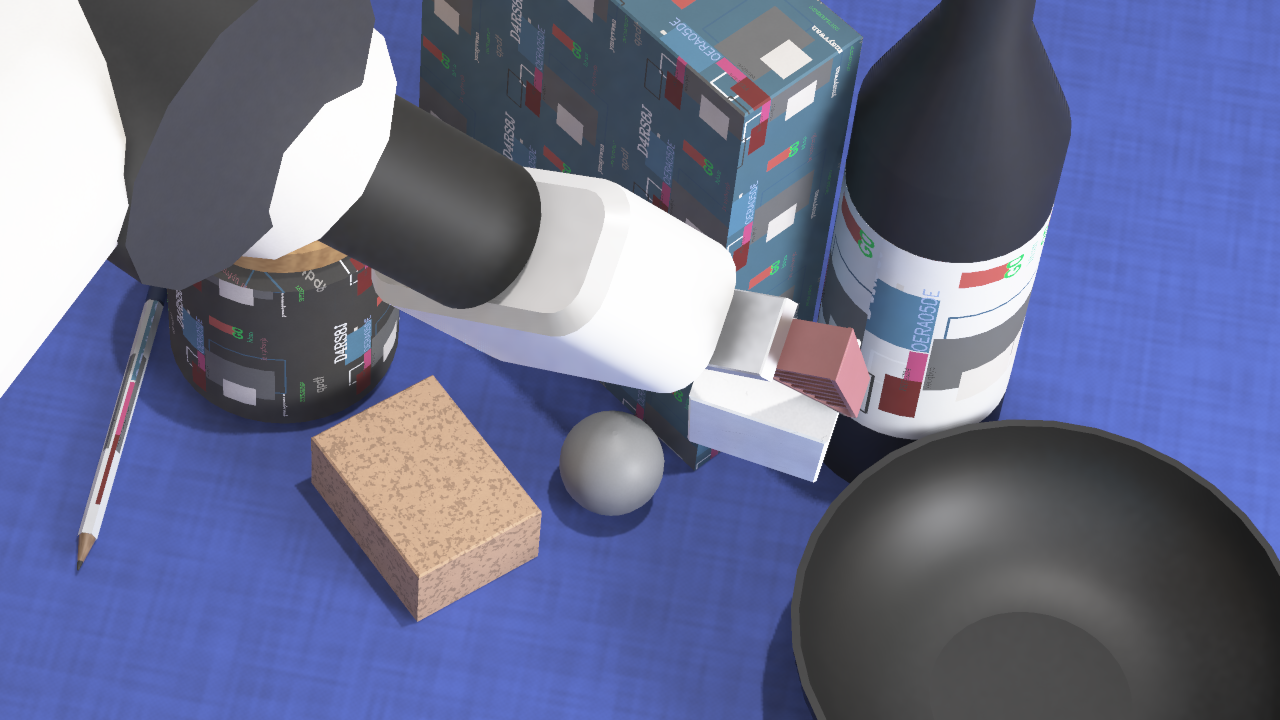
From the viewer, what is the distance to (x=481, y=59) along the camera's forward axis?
1.392 m

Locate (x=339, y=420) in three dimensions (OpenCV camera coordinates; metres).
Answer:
(-0.116, 0.023, 1.445)

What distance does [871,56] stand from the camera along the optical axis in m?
1.571

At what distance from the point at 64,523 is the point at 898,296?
328 millimetres

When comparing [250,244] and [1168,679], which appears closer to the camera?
[250,244]

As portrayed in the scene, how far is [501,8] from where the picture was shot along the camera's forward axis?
1.358 metres

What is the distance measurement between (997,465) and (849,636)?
90mm

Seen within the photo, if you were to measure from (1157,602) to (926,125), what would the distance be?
0.234 meters

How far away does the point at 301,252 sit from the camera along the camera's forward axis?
4.445ft

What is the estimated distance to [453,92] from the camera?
1.424 meters

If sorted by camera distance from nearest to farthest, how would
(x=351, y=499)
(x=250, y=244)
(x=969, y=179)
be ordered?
1. (x=250, y=244)
2. (x=969, y=179)
3. (x=351, y=499)

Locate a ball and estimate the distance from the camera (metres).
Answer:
(611, 463), 1.397 metres

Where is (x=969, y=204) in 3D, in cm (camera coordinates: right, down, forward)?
(11.4, -5.4, 129.3)

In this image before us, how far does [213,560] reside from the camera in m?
1.403

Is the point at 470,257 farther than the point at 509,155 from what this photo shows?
No

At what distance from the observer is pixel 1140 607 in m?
1.409

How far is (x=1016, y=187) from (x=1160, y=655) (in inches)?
8.34

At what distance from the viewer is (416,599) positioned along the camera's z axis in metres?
1.381
